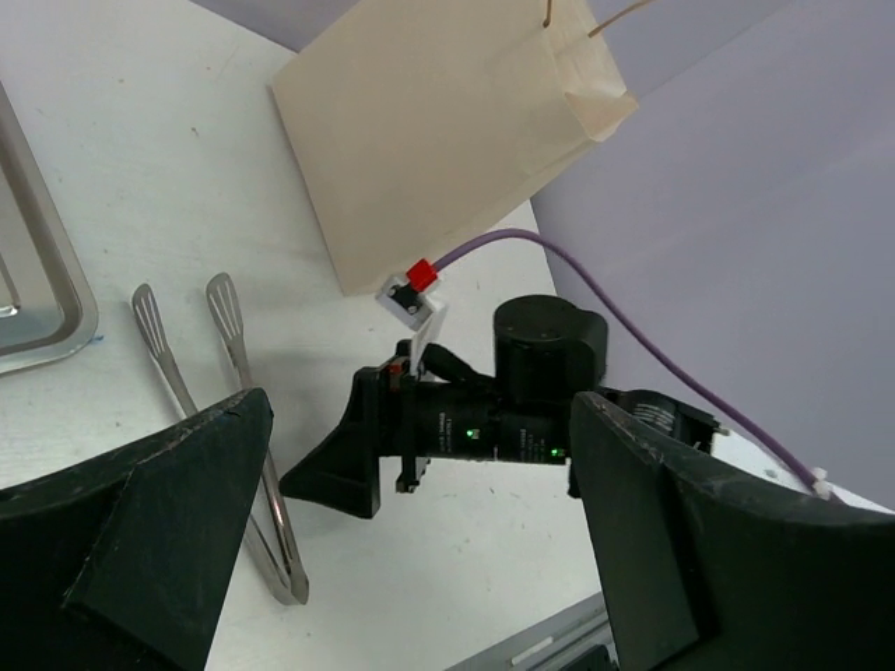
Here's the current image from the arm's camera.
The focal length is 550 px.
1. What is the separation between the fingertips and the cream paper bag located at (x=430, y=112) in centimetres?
41.2
